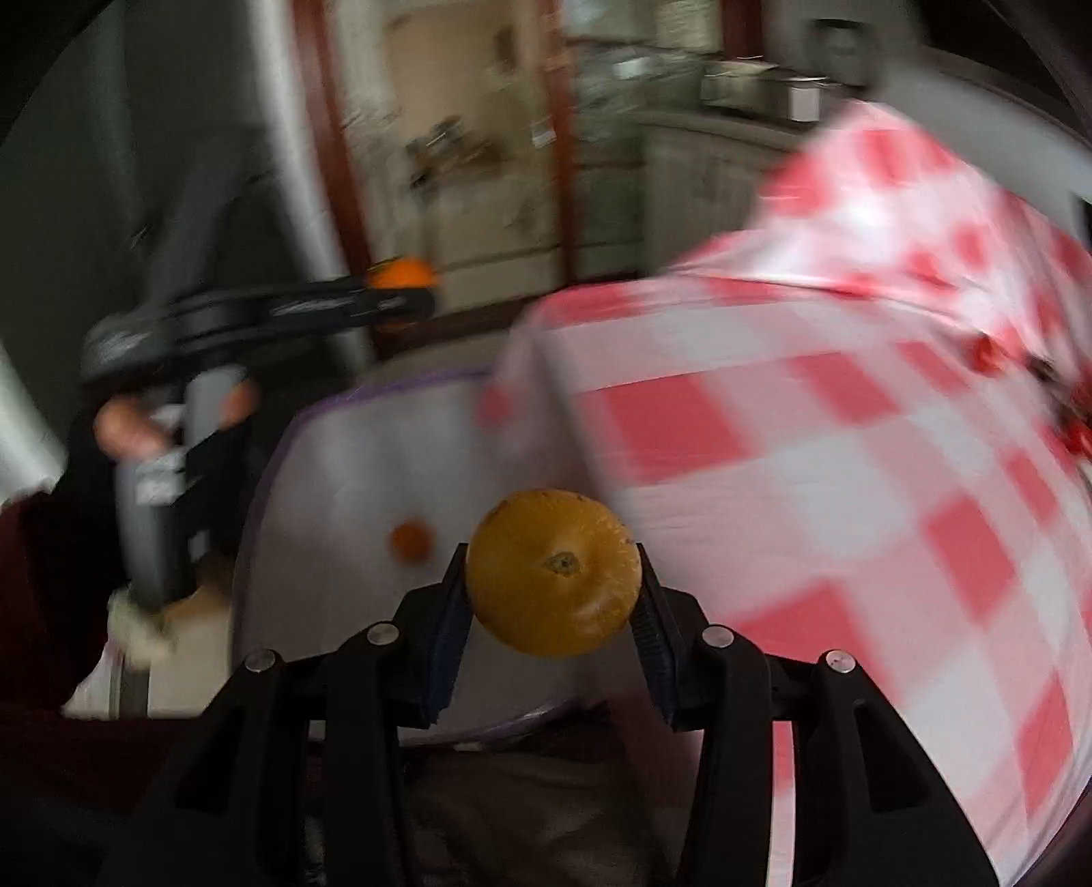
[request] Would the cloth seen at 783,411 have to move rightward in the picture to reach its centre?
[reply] no
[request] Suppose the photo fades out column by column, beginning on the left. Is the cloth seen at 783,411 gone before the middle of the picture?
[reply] no
